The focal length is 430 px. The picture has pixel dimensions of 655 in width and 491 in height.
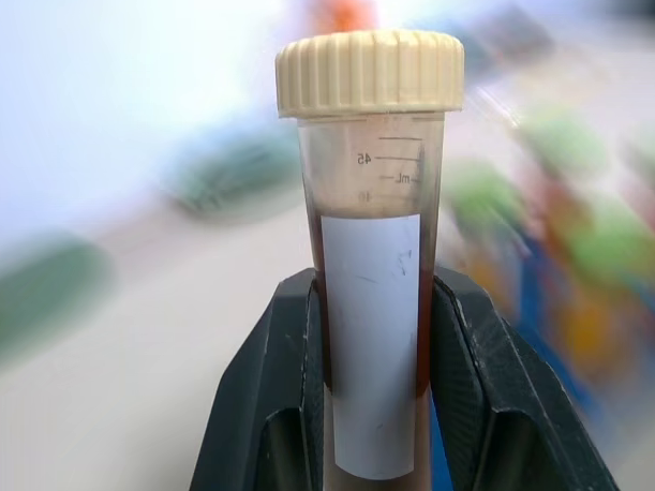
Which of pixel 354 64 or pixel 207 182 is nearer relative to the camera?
pixel 354 64

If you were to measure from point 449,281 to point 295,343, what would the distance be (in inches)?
1.28

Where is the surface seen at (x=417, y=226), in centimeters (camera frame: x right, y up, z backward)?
(1.6, 0.3, -7.5)

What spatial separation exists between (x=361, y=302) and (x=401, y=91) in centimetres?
3.7

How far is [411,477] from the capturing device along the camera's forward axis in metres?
0.09

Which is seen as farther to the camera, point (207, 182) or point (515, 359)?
point (207, 182)

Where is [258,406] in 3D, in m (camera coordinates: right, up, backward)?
(-0.010, -0.023, -0.060)

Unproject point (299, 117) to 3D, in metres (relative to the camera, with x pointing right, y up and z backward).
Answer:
(-0.005, 0.022, -0.073)

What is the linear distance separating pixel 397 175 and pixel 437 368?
3.7 cm

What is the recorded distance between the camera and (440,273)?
0.08m

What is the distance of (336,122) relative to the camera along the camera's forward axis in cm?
7.1

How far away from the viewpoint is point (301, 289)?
0.08 metres

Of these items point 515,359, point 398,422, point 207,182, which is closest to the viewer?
point 515,359

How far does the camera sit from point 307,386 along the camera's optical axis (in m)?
0.06

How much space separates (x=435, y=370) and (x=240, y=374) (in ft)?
0.13

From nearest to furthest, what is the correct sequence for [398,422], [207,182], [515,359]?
[515,359], [398,422], [207,182]

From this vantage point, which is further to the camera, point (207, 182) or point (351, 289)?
point (207, 182)

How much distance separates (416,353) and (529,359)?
23mm

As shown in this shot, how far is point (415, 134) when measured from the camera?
0.232ft

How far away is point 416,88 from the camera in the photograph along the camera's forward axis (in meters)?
0.07

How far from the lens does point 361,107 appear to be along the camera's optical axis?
0.07m

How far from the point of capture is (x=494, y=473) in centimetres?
6.2
